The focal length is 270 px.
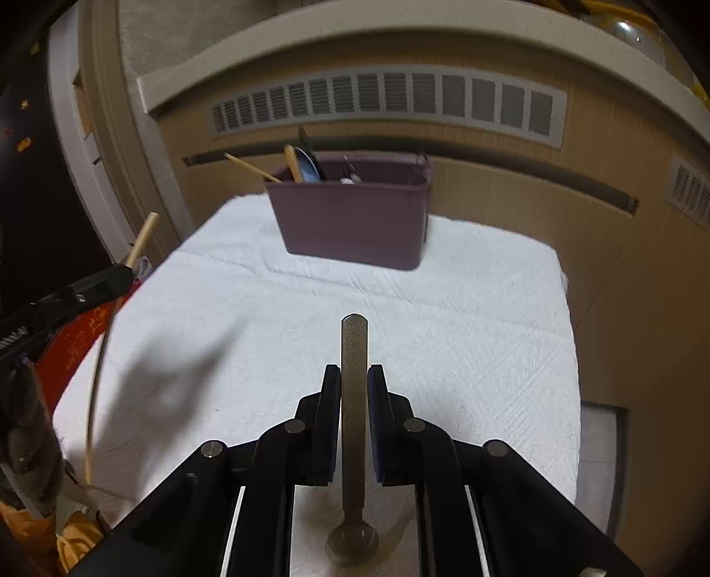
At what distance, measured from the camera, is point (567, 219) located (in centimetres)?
28.7

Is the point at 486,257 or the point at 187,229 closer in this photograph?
the point at 486,257

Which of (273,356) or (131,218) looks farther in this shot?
(131,218)

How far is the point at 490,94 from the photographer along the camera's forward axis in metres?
0.228

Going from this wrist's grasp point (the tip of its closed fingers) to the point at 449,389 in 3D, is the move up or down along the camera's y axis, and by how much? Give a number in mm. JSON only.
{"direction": "down", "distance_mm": 37}

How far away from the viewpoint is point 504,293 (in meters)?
0.270

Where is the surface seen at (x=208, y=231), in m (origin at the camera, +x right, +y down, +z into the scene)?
(-0.259, -0.125, 0.432)

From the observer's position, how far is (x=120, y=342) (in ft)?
0.893

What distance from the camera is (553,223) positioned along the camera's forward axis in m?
0.303

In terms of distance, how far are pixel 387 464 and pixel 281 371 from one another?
183mm

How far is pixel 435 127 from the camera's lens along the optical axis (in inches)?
11.49

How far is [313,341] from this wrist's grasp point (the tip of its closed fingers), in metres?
0.131

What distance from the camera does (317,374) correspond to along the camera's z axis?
0.754 feet

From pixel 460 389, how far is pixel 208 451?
0.195 m

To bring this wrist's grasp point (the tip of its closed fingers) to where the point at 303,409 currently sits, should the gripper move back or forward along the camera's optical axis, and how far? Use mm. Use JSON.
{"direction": "back", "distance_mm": 37}

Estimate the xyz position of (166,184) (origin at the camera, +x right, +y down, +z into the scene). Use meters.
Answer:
(-0.474, -0.295, 0.530)

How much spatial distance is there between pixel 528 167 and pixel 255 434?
432 millimetres

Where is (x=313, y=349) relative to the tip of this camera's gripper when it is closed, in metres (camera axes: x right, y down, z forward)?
(-0.038, 0.008, 0.119)

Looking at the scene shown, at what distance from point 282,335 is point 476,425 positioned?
0.195 metres

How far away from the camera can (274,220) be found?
422 mm

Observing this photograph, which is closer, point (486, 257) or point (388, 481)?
point (388, 481)

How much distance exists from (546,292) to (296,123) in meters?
0.426

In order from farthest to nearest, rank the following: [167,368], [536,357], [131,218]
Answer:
[131,218] > [167,368] > [536,357]

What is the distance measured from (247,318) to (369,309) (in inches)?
5.19

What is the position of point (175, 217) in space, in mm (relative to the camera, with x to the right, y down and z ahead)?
(-469, -219, 586)

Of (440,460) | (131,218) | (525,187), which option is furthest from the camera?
(131,218)

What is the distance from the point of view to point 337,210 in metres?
0.276
